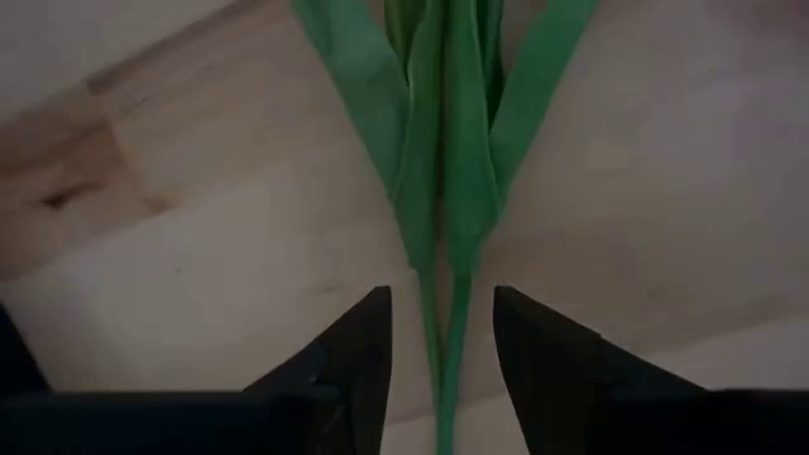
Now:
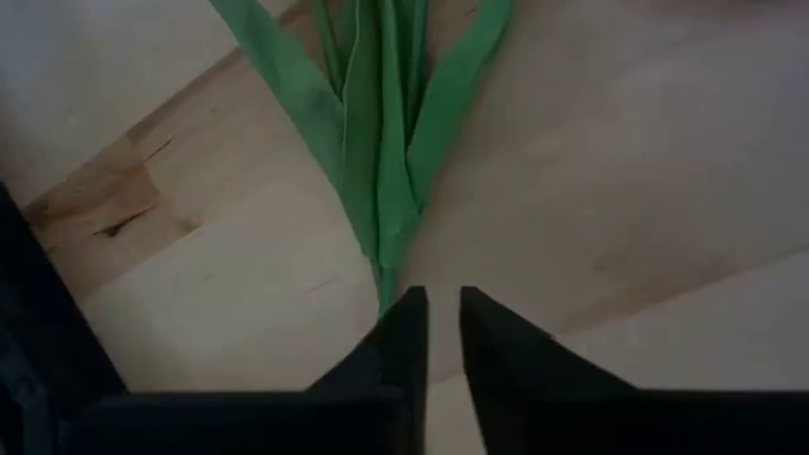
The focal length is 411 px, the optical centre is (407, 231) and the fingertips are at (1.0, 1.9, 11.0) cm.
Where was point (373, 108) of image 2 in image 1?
[435, 88]
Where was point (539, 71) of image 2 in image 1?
[613, 69]
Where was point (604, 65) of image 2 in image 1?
[685, 72]
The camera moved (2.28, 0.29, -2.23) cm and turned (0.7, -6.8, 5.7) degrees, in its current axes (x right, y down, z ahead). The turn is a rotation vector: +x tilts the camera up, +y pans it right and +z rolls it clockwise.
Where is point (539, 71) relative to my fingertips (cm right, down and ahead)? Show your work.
In image 1: (613, 69)
Lens distortion: small
With the camera's turn undone = (613, 69) rotated by (-0.7, 6.8, -5.7) degrees = (658, 41)
Parallax in x = 658 - 539 = 119 px
Pixels from centre = 658 - 407 = 251 px
Depth = (focal length × move right - pixels from centre × move ahead) / parallax = (411 × 2.28 - 251 × (-2.23)) / 119 = (937.08 - (-559.73)) / 119 = 1496.81 / 119 = 12.6 cm
Right of the camera = (x - centre x) × depth / focal length = (539 - 407) × 12.6 / 411 = 4.0 cm
Down from the camera = (y - centre y) × depth / focal length = (71 - 231) × 12.6 / 411 = -4.9 cm
From the fingertips = (right, down, depth) - fingertips = (4.0, -4.9, 12.6) - (1.0, 1.9, 11.0) = (3.0, -6.8, 1.6) cm
Between the fingers? no
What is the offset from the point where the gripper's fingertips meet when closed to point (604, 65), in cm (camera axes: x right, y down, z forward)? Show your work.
In image 1: (685, 72)
Lens distortion: small
With the camera's turn undone = (685, 72) rotated by (-0.7, 6.8, -5.7) degrees = (742, 32)
Parallax in x = 742 - 604 = 138 px
Pixels from centre = 742 - 407 = 335 px
Depth = (focal length × move right - pixels from centre × move ahead) / parallax = (411 × 2.28 - 335 × (-2.23)) / 138 = (937.08 - (-747.05)) / 138 = 1684.13 / 138 = 12.2 cm
Right of the camera = (x - centre x) × depth / focal length = (604 - 407) × 12.2 / 411 = 5.8 cm
Down from the camera = (y - centre y) × depth / focal length = (65 - 231) × 12.2 / 411 = -4.9 cm
From the fingertips = (right, down, depth) - fingertips = (5.8, -4.9, 12.2) - (1.0, 1.9, 11.0) = (4.8, -6.8, 1.2) cm
Between the fingers? no
